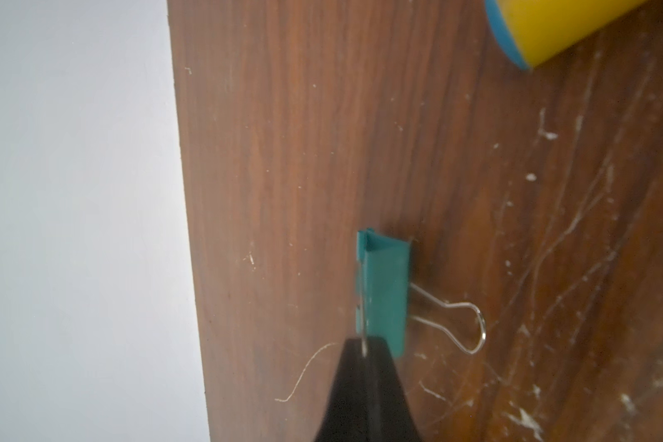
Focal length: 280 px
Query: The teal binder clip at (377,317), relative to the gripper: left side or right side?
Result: right
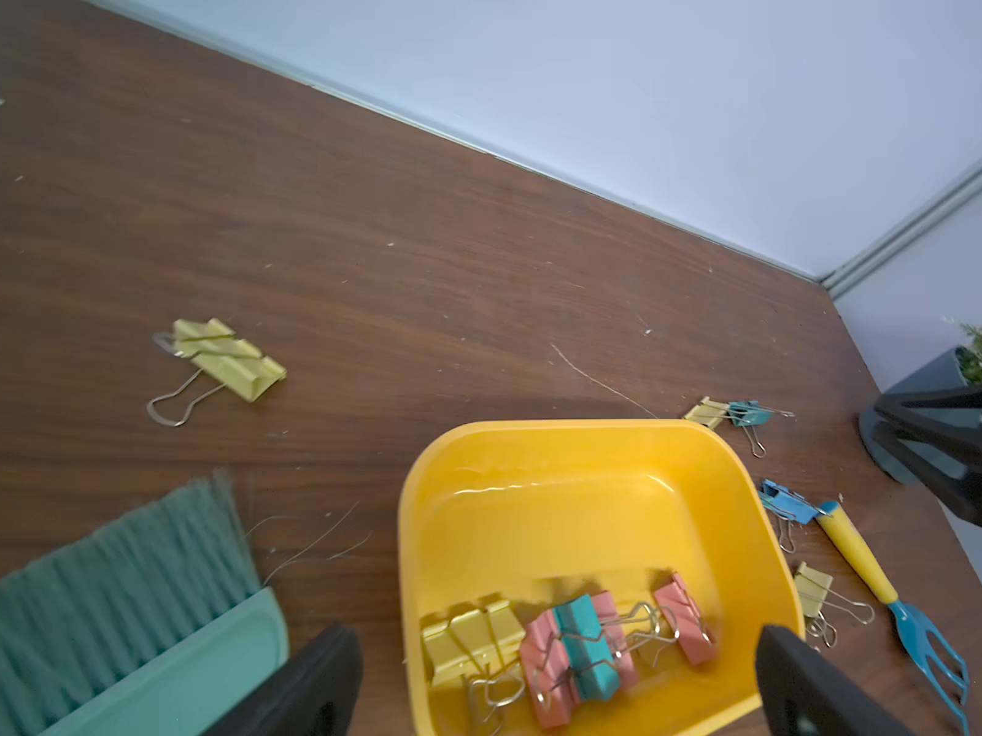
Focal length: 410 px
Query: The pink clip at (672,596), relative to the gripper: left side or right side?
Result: right
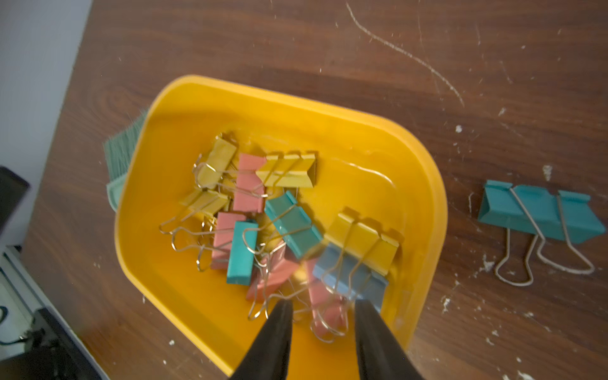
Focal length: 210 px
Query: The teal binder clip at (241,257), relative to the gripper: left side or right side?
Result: left
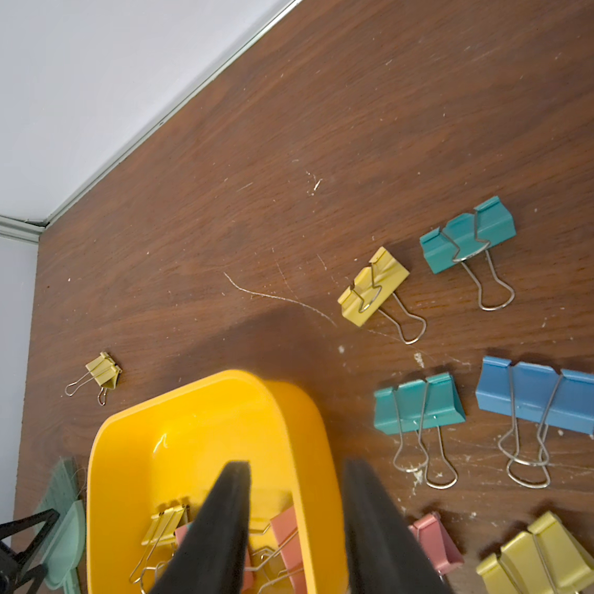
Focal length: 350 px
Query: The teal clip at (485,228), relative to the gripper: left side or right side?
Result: right
